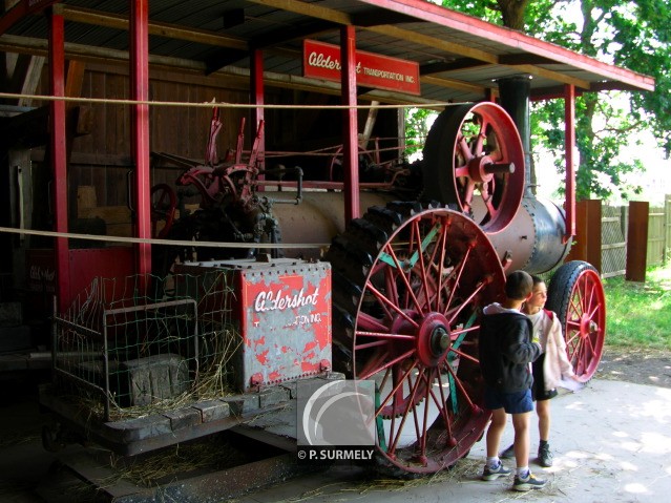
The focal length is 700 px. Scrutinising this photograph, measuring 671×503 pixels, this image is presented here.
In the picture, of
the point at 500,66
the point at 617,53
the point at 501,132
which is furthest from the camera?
the point at 617,53

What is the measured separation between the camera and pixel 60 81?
4.69 metres

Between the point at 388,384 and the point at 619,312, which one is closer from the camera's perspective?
the point at 388,384

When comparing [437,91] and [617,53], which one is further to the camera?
[617,53]

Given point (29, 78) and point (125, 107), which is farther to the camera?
point (125, 107)

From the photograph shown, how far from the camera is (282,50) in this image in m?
6.31

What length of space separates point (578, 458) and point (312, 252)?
2.40 m

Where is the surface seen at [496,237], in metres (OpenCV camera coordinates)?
(1.46, -0.12, 6.30)

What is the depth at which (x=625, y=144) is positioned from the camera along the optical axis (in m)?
15.5

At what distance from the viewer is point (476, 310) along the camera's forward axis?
514cm

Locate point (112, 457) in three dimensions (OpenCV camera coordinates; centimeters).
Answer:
(-135, 125, 423)

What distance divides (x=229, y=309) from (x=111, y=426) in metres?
0.82

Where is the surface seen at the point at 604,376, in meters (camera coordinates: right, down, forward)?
(2.68, 1.25, 6.94)

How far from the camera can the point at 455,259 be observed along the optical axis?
5113mm

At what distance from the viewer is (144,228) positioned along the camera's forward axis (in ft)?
13.4

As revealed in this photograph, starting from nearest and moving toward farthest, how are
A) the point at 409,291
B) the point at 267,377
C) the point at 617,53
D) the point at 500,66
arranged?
the point at 267,377 → the point at 409,291 → the point at 500,66 → the point at 617,53

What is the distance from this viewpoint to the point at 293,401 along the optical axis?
144 inches

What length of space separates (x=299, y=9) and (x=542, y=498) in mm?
3491

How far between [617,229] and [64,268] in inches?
497

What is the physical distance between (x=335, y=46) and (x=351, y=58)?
32.7 inches

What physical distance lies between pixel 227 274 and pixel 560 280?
3.96 meters

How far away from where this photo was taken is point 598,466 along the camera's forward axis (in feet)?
14.7

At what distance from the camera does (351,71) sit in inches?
202
